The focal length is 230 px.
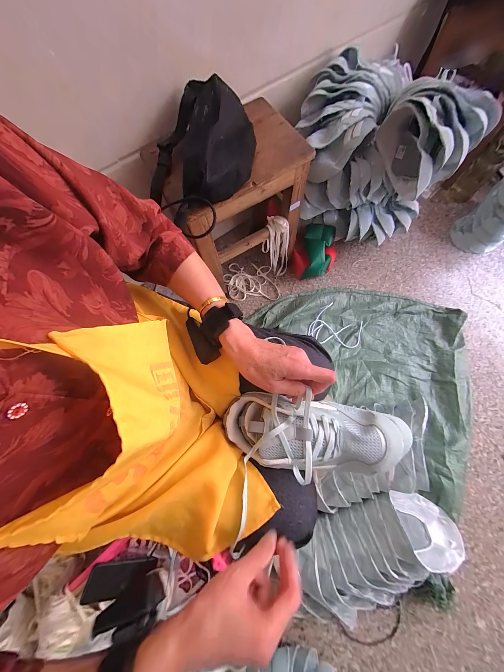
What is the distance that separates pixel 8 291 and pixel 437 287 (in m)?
1.074

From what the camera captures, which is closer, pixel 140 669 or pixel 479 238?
pixel 140 669

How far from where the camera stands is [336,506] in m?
0.584

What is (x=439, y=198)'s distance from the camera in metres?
0.946

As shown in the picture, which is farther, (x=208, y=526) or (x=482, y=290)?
(x=482, y=290)

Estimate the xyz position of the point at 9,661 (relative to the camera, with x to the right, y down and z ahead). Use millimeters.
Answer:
(-243, 326, 231)

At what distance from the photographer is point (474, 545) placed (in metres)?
0.594

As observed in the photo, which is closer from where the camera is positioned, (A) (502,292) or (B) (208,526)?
(B) (208,526)

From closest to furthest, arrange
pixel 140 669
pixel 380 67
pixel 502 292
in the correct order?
pixel 140 669 → pixel 380 67 → pixel 502 292

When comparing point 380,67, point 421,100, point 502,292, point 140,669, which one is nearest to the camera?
point 140,669

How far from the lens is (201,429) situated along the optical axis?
1.187 ft

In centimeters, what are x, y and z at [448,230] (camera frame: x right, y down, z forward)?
(73.8, -39.5, 86.6)

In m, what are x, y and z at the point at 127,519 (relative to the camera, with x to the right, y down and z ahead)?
(-0.165, 0.244, 0.307)

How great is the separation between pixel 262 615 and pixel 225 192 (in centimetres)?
62.3

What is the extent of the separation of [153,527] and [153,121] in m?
0.811

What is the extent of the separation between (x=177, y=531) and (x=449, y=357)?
839 mm

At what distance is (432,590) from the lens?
21.55 inches

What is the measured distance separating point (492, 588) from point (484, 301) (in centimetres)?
78.9

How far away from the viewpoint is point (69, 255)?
19.3 cm

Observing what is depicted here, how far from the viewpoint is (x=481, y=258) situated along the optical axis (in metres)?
0.814

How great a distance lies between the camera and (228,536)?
1.034 feet

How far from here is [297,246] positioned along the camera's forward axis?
881 mm

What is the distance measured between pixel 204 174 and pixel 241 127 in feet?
0.523
